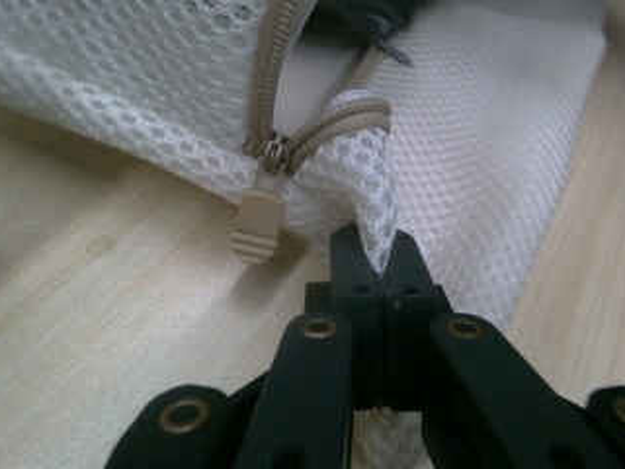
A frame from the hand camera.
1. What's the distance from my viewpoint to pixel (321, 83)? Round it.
15 centimeters
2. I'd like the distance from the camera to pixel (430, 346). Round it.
7 centimeters
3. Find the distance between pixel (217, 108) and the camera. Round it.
10 centimeters
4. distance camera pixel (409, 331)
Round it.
7 centimeters
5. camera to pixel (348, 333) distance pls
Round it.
7 centimeters
